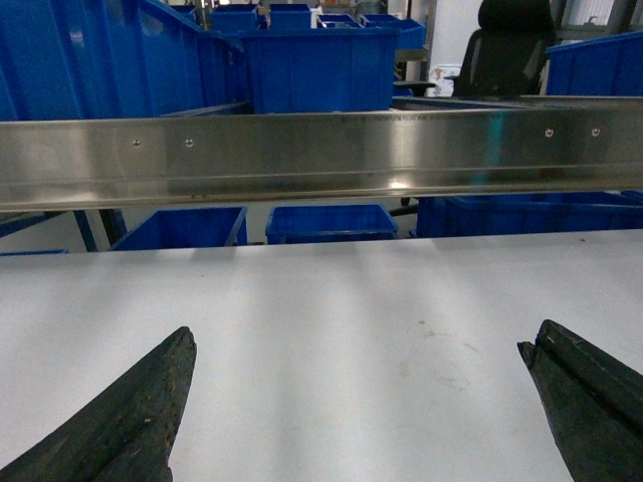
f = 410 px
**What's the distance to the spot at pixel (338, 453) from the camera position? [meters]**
Depth: 0.295 meters.

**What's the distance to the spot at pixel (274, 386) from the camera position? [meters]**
Depth: 0.349 meters.

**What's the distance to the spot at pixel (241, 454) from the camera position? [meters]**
Depth: 0.294 meters.

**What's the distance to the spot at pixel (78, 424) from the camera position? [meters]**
Depth: 0.068 meters.

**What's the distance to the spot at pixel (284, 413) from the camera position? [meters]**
Depth: 0.325 meters.

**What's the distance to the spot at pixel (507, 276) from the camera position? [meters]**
Depth: 0.498 meters.

